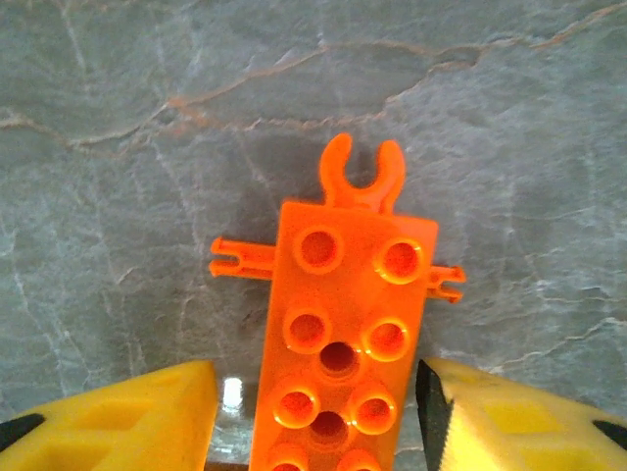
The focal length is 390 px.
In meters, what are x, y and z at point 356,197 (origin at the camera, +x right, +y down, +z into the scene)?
(0.010, -0.008, 0.080)

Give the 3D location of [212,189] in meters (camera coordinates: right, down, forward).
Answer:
(-0.023, -0.011, 0.092)

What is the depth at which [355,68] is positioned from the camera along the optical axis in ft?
0.294

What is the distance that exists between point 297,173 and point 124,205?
42mm

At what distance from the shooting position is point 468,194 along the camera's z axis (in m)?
0.096

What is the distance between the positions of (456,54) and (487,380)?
73 mm

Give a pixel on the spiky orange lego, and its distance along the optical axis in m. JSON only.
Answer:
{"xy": [343, 335], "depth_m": 0.076}

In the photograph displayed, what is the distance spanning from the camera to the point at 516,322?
10.2 cm

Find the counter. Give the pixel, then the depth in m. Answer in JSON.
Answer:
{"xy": [119, 147], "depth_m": 0.089}

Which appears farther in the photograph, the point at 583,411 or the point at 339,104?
the point at 339,104

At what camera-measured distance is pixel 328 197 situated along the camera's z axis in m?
0.079

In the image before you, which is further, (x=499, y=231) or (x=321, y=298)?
(x=499, y=231)

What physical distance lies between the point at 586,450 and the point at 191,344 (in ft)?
0.267

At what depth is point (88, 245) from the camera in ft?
0.301

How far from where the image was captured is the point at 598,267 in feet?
0.332

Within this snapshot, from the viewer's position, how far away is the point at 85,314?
0.094 m

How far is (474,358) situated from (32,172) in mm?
119

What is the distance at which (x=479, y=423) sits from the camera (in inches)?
2.44
